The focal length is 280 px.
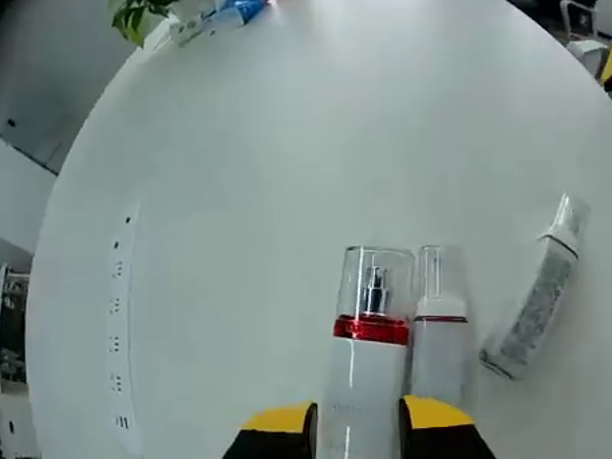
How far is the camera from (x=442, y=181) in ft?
0.576

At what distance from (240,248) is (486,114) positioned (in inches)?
8.86

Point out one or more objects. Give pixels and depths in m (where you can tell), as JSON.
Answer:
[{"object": "grey speckled tube", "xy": [534, 307], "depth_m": 0.102}, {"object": "socket strip", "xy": [119, 336], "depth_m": 0.233}, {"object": "white round table", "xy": [314, 135], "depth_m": 0.231}, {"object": "thin red band", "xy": [442, 319]}, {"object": "wide red band", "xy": [371, 328]}]

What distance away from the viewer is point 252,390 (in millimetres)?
165

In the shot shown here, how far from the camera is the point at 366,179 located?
0.196m

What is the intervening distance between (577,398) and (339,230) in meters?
0.197

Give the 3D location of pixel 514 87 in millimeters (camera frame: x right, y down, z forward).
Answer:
(184, -146, 188)

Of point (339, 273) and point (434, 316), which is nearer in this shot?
point (434, 316)

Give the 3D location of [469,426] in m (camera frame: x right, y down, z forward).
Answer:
(0.049, 0.060, 0.060)

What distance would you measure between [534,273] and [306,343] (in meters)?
0.139

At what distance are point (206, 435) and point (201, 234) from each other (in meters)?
0.162

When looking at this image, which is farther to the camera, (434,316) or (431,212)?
(431,212)

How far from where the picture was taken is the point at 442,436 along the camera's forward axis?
6.0 cm

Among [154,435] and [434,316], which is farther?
[154,435]

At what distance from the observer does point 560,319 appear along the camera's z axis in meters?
0.112

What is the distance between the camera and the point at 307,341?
0.165 meters

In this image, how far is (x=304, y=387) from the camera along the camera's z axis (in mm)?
154

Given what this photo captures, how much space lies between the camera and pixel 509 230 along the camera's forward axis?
0.479 feet
